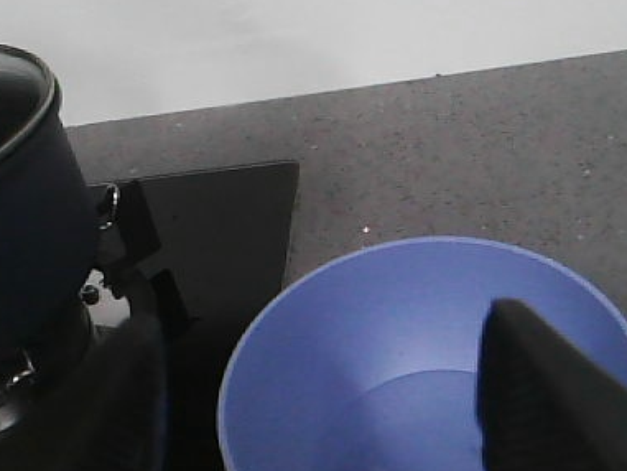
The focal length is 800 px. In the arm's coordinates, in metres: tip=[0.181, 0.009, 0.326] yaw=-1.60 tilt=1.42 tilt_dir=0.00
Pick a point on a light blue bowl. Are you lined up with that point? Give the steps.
Light blue bowl: at (352, 438)
Where the gripper would land if it went straight down: below the image
Gap right in the image ~ -0.025 m
Gap up in the image ~ 0.152 m
Image right, in the arm's axes = (cos(yaw), sin(yaw)) = (cos(-1.60), sin(-1.60)) = (-0.029, -1.000)
Image up, in the arm's axes = (-sin(yaw), cos(yaw)) = (1.000, -0.029)
Move = gap right * image right + gap up * image up = -0.025 * (-0.029, -1.000) + 0.152 * (1.000, -0.029) = (0.153, 0.021) m
New position = tip + move = (0.181, 0.009) + (0.153, 0.021) = (0.334, 0.030) m
Length of the move = sqrt(0.153**2 + 0.021**2) = 0.154 m
Lined up (within 0.02 m)? 0.154 >= 0.02, so no
